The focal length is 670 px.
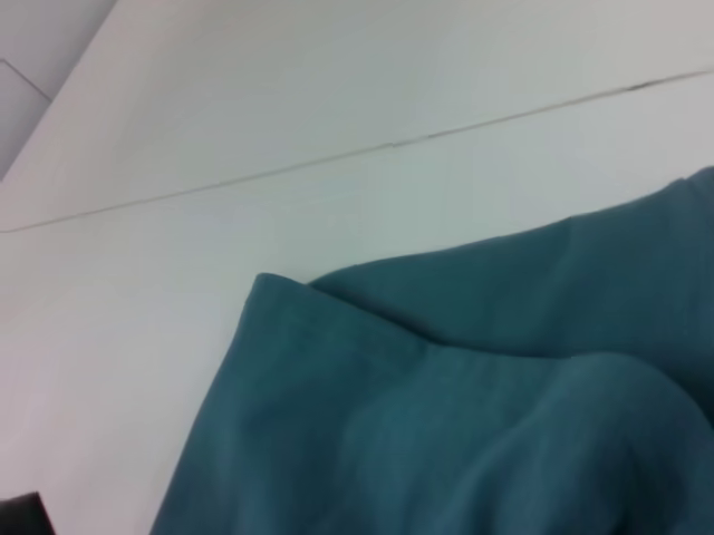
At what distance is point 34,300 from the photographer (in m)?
0.558

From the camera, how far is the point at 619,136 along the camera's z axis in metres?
0.307

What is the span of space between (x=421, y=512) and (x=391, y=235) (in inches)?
5.84

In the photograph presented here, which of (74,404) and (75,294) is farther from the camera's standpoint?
(75,294)

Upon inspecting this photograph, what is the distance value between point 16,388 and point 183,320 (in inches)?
6.53

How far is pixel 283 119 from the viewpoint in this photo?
0.490m

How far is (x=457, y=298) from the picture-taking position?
0.304m

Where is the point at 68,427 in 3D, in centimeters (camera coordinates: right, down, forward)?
(-18.4, 9.8, 42.6)

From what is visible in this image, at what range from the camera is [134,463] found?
0.370 metres

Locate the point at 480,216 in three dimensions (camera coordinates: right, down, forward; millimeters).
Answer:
(57, -26, 326)

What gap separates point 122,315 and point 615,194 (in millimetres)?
330

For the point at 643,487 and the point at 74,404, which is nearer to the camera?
the point at 643,487

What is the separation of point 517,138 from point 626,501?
0.621 ft

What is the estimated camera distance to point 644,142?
297 mm

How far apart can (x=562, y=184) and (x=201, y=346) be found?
22.1 cm

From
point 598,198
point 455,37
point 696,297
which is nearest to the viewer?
point 696,297

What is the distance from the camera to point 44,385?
0.473 metres

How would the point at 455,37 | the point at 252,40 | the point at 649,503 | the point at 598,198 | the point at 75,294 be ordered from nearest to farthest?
the point at 649,503 → the point at 598,198 → the point at 455,37 → the point at 75,294 → the point at 252,40

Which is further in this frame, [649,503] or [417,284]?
[417,284]

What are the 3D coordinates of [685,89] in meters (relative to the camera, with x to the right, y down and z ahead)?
(0.142, -0.080, 0.301)

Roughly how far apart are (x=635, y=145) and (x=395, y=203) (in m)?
0.124

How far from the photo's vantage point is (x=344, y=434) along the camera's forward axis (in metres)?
0.293

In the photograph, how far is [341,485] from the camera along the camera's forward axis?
0.279m
